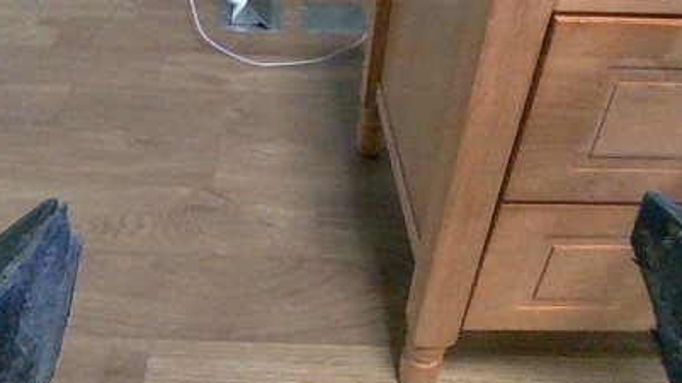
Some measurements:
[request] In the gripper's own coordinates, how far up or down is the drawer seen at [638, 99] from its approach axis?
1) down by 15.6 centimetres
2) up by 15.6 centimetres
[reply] 1) down by 15.6 centimetres
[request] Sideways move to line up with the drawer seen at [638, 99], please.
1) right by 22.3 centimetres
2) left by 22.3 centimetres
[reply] 1) right by 22.3 centimetres
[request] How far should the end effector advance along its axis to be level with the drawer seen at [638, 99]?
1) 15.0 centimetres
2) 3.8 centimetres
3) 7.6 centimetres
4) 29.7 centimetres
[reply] 4) 29.7 centimetres
